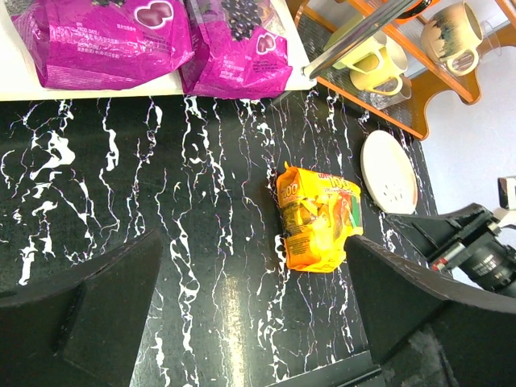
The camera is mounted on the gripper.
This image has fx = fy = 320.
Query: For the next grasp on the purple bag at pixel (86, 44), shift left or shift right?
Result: Left, no doubt.
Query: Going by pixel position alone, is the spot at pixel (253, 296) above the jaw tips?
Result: No.
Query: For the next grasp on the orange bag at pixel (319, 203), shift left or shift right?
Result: Right, no doubt.
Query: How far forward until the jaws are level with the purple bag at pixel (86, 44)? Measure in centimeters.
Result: The purple bag at pixel (86, 44): 17 cm.
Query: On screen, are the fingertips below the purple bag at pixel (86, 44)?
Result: Yes.
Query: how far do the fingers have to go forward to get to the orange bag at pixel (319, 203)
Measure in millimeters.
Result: Approximately 208 mm.
